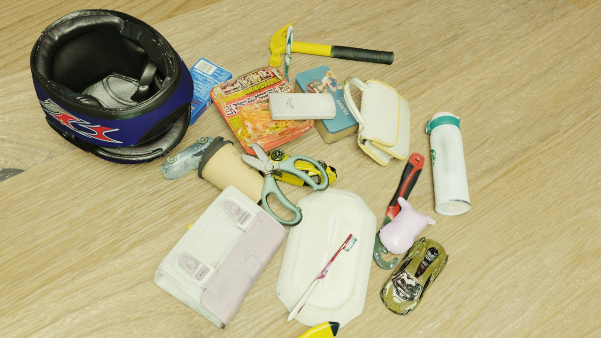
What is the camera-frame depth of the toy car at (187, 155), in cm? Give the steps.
Edges: (161, 172), (213, 139)
Actual size across the line of sight ≈ 12.0 cm
Size in pixels = √((213 - 161)² + (172 - 139)²) = 62 px
Focal length ≈ 430 px
Distance from the camera = focal length × actual size / size in pixels = 430 × 12.0 / 62 = 83.2 cm
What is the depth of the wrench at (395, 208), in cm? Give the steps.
Edges: (412, 153), (382, 269)
Actual size across the line of sight ≈ 23.9 cm
Size in pixels = √((412 - 382)² + (269 - 153)²) = 120 px
Distance from the camera = focal length × actual size / size in pixels = 430 × 23.9 / 120 = 85.6 cm
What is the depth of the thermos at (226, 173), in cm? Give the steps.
Edges: (201, 154), (262, 191)
Actual size across the line of sight ≈ 13.5 cm
Size in pixels = √((262 - 201)² + (191 - 154)²) = 71 px
Distance from the camera = focal length × actual size / size in pixels = 430 × 13.5 / 71 = 81.8 cm
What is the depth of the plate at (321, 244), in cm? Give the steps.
Edges: (335, 188), (312, 326)
Actual size across the line of sight ≈ 25.3 cm
Size in pixels = √((335 - 312)² + (326 - 188)²) = 140 px
Distance from the camera = focal length × actual size / size in pixels = 430 × 25.3 / 140 = 77.7 cm
